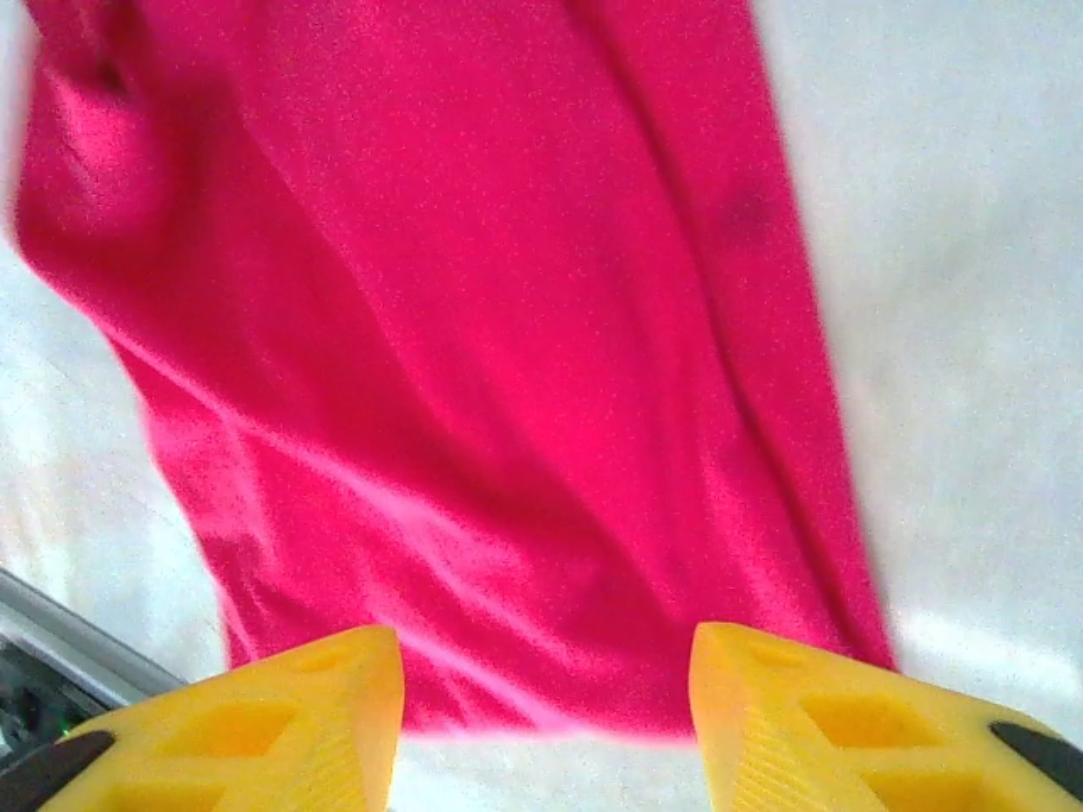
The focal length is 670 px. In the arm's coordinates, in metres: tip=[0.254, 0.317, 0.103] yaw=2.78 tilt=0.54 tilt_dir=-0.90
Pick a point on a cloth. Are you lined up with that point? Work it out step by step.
Cloth: pixel (445, 283)
Going straight down, the gripper lands at: (696, 489)
Error right in the image ≈ -0.073 m
Error up in the image ≈ 0.052 m
Image right, in the arm's axes = (cos(yaw), sin(yaw)) = (cos(2.78), sin(2.78)) = (-0.935, 0.354)
Image up, in the arm's axes = (-sin(yaw), cos(yaw)) = (-0.354, -0.935)
Move = error right × image right + error up × image up = -0.073 × (-0.935, 0.354) + 0.052 × (-0.354, -0.935) = (0.050, -0.074) m
Target = tip + move = (0.254, 0.317) + (0.050, -0.074) = (0.304, 0.243) m
Distance to move = √(0.050² + (-0.074)²) = 0.089 m
Lined up (within 0.02 m)? 0.089 ≥ 0.02, so no
